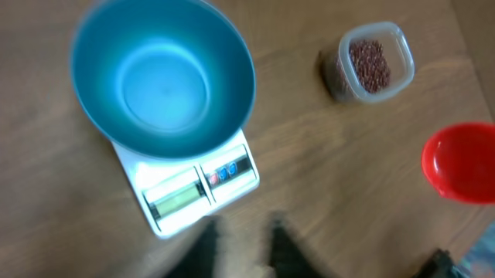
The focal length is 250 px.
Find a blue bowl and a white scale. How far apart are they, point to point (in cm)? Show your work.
Blue bowl: pixel (162, 66), depth ≈ 28.9 cm
White scale: pixel (184, 188), depth ≈ 30.4 cm
Gap across the image ≈ 14.5 cm
Depth gap = 30.4 - 28.9 = 1.5 cm
Distance = √(gap across the image² + depth gap²) = √(14.5² + 1.5²) = 14.6 cm
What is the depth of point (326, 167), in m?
0.427
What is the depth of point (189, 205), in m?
0.308
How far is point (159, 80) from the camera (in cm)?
28.7
